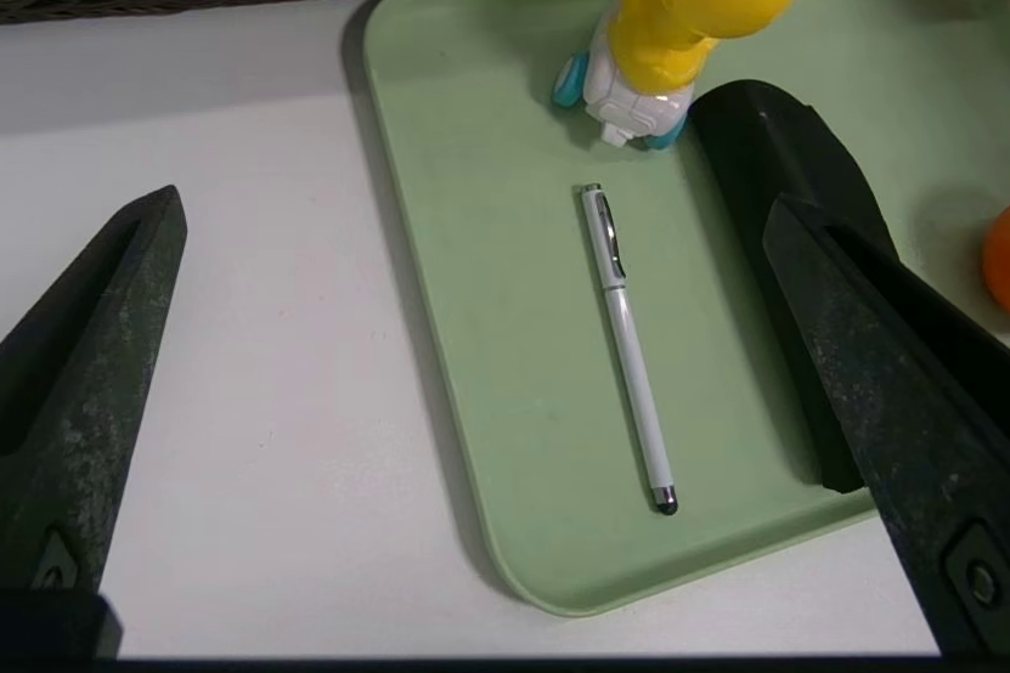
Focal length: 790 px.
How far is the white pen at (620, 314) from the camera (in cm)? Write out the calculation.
True span ≈ 13.8 cm
Edges: (591, 185), (667, 514)
Span in pixels = √((667 - 591)² + (514 - 185)²) = 338 px
Depth = focal length × true span / span in pixels = 790 × 13.8 / 338 = 32.3 cm
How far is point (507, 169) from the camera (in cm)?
34.3
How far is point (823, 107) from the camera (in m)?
0.397
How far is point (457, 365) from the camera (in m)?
0.310
